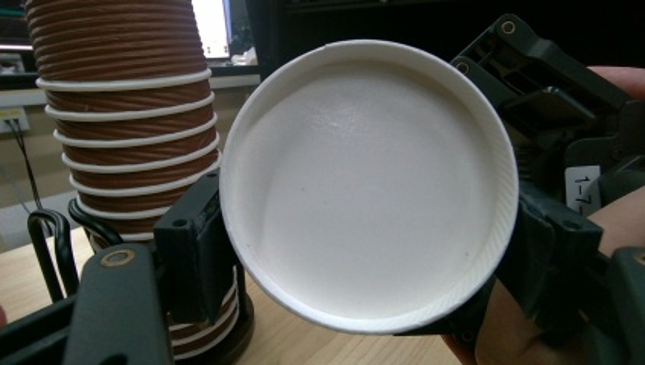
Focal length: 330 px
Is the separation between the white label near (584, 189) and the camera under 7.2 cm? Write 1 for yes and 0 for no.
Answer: 0
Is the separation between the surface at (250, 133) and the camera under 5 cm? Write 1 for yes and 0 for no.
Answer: 0
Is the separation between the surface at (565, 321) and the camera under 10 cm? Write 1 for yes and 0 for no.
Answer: 1
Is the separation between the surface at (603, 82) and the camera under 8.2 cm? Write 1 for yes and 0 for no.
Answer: 0
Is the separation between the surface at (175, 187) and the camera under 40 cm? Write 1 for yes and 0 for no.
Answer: 1
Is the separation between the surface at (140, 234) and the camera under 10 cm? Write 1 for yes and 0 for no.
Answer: 0
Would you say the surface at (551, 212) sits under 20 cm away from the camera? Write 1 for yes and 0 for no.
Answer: 1
